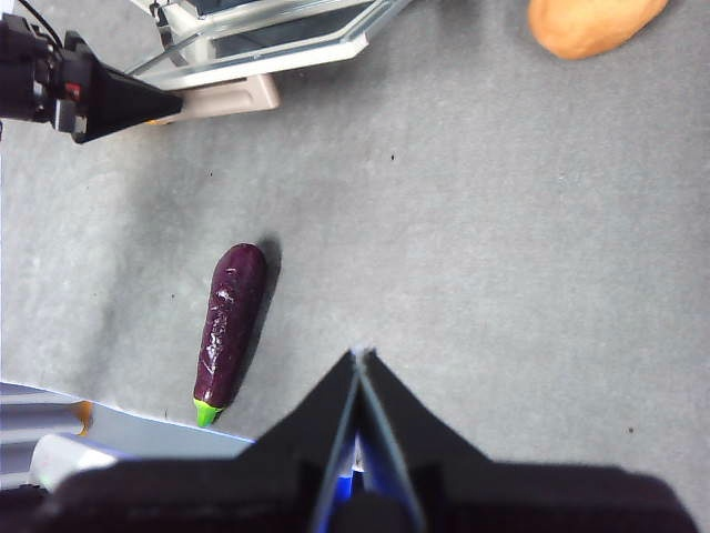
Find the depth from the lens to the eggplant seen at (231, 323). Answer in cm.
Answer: Its depth is about 43.8 cm.
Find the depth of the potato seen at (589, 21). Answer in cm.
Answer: Its depth is about 32.5 cm.
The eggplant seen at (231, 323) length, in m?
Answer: 0.170 m, roughly.
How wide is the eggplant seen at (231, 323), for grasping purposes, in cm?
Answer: Probably around 4.2 cm.
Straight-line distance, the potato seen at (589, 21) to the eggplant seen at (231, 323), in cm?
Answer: My estimate is 35.4 cm.
